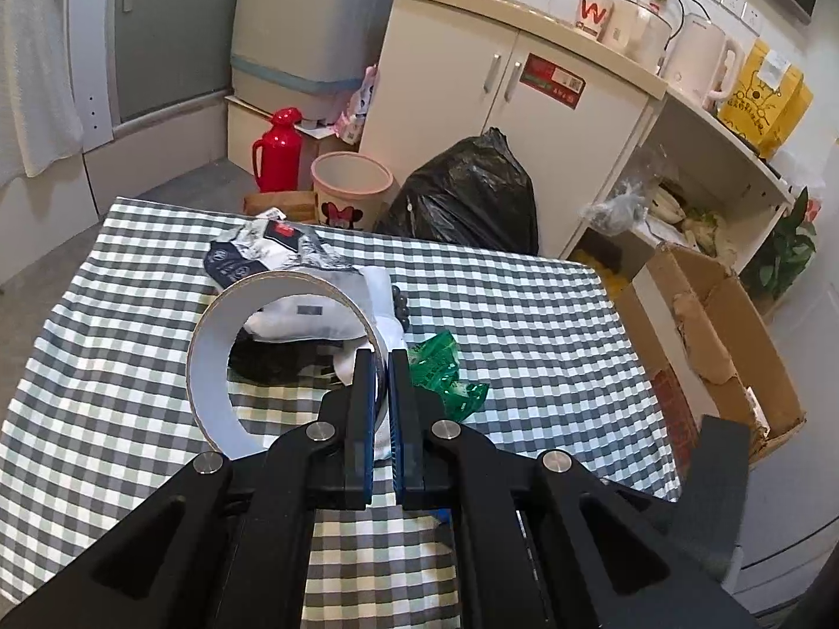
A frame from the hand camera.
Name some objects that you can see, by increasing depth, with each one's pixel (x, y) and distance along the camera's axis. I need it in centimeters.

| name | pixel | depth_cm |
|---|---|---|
| white plastic package | [260, 244] | 22.9 |
| green plastic wrapper | [434, 365] | 24.4 |
| white cabinet | [573, 125] | 70.5 |
| black garbage bag | [475, 193] | 80.9 |
| cardboard box | [298, 206] | 82.0 |
| red thermos | [280, 145] | 94.2 |
| pink trash bin | [349, 188] | 107.3 |

